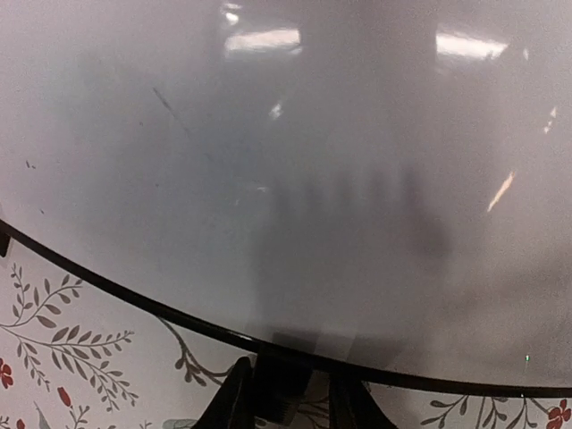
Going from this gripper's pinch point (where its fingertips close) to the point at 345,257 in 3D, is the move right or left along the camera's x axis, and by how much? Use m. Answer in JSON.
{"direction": "right", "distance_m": 0.019}

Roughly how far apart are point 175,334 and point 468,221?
11.9cm

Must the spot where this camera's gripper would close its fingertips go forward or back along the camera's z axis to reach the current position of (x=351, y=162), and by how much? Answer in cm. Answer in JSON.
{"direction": "forward", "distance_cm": 1.8}

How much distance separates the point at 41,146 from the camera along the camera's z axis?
120mm

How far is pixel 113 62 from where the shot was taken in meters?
0.128

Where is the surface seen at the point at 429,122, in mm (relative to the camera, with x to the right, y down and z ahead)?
(59, -38, 114)

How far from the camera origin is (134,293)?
103mm

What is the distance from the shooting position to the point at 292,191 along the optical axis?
0.109m

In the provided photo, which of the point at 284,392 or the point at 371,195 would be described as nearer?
the point at 284,392

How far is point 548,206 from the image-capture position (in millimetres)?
104

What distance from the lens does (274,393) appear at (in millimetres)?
86

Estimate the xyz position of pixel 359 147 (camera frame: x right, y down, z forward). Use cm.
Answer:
(2.7, -2.5, 11.2)

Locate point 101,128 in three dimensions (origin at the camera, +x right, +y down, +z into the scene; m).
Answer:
(-0.086, -0.039, 0.119)

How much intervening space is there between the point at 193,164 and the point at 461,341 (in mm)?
123

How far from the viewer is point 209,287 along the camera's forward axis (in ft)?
0.337

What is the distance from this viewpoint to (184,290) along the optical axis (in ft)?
0.337

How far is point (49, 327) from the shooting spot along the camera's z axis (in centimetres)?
10.0

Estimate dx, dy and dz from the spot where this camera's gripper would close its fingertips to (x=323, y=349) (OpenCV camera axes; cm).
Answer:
(1.1, -0.6, 0.3)

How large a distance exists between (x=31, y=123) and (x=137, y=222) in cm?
10.2

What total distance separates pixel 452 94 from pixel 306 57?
69 mm

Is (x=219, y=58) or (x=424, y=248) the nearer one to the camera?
(x=424, y=248)

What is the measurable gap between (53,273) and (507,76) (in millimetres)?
240

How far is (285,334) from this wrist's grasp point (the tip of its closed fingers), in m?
0.012

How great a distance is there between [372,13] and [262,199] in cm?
11.2
